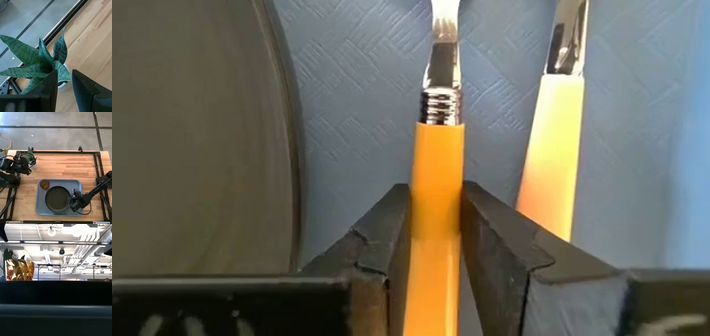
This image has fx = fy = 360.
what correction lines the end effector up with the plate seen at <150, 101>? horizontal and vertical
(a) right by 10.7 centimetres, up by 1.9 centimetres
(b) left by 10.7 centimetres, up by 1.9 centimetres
b

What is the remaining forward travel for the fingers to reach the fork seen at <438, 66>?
0.9 centimetres

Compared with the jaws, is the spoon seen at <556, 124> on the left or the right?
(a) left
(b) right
b

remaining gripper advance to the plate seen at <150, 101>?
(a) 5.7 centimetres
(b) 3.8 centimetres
b

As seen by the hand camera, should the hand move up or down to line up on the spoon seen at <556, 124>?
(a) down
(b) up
b

